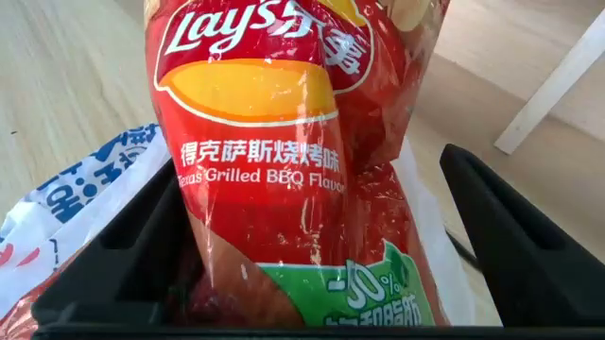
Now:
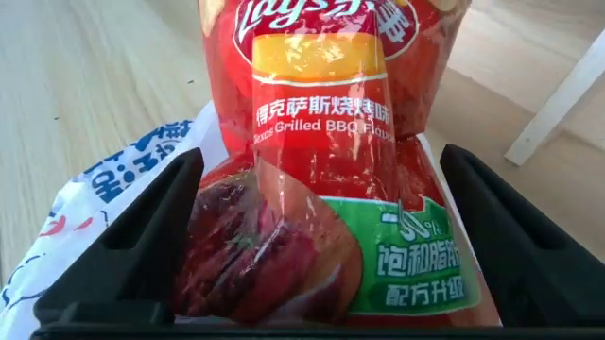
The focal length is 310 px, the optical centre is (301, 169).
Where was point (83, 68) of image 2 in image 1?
[40, 73]
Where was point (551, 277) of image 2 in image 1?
on the gripper
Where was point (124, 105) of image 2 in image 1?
[92, 113]
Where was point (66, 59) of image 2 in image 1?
[19, 63]
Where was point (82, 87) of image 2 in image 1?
[42, 95]
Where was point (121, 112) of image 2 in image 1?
[89, 122]
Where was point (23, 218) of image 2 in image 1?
out of view
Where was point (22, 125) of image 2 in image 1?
out of view
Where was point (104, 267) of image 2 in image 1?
on the gripper
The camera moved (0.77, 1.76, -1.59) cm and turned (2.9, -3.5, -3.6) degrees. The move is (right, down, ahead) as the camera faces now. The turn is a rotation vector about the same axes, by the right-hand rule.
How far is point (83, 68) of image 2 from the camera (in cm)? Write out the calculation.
Same point in image 1: (40, 73)
Lens distortion: small
Without the rotation = (40, 73) rotated by (-2.9, 3.5, 3.6) degrees = (80, 79)
Disparity in y = 79 - 68 = 11 px
Pixels from centre = 79 - 169 = -90 px
Depth = (focal length · move down - pixels from centre · move ahead) / disparity = (310 · 1.76 - (-90) · (-1.59)) / 11 = (545.6 - 143.1) / 11 = 402.5 / 11 = 36.6 cm
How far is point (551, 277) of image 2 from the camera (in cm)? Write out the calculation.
Same point in image 1: it moves with the camera, so can't triangulate
Depth by eye ≈ 6.8 cm
